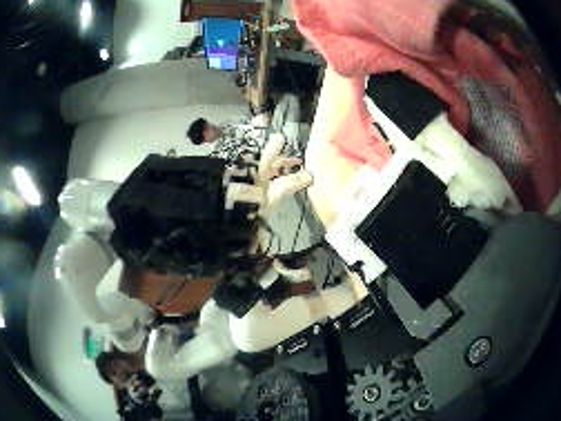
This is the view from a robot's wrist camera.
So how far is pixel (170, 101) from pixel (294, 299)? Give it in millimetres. I'd say 2653 mm.
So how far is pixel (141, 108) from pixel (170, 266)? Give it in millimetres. I'd say 2780 mm.
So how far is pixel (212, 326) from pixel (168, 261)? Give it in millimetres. I'd say 263 mm.
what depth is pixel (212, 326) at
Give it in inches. Its depth is about 12.1 in.
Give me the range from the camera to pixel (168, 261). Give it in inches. Maybe 5.6 in.
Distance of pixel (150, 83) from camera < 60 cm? No
